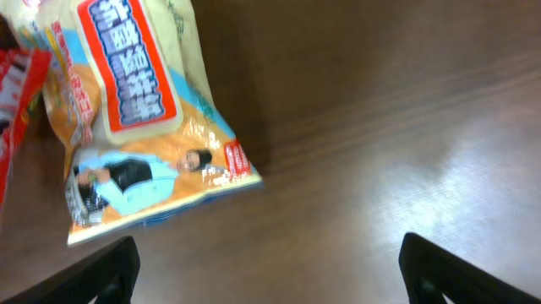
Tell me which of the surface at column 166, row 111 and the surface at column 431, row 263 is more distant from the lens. the surface at column 166, row 111
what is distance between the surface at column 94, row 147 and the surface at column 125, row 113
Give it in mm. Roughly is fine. 28 mm
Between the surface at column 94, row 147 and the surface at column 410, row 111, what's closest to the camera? the surface at column 94, row 147
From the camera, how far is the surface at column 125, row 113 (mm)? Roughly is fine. 170 mm
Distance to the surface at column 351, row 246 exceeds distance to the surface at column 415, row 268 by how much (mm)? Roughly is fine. 173 mm
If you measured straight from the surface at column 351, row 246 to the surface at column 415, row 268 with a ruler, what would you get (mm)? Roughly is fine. 183 mm
